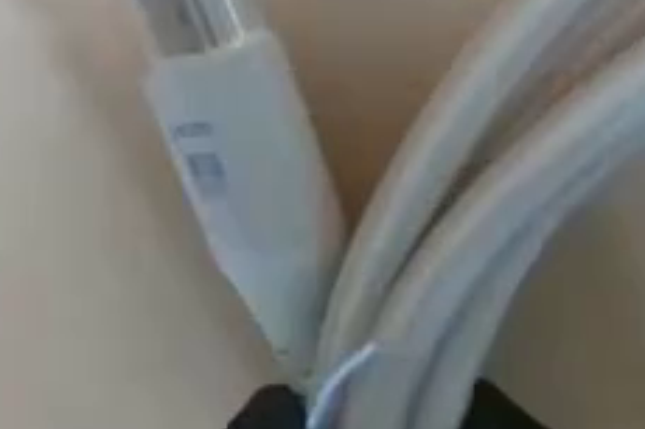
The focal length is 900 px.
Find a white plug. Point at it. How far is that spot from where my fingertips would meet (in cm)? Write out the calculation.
Where the fingertips would meet: at (363, 418), depth ≈ 10.9 cm
White plug: at (225, 102), depth ≈ 8.4 cm
Forward = object depth − fingertip depth = 8.4 − 10.9 = -2.5 cm
Right of the fingertips ≈ -1.5 cm
Down from the fingertips ≈ -3.4 cm
Total distance = √(forward² + right² + down²) = √((-2.5)² + (-1.5)² + (-3.4)²) = 4.5 cm
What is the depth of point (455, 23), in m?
0.083
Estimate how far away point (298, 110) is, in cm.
8.6
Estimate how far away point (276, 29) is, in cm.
8.6
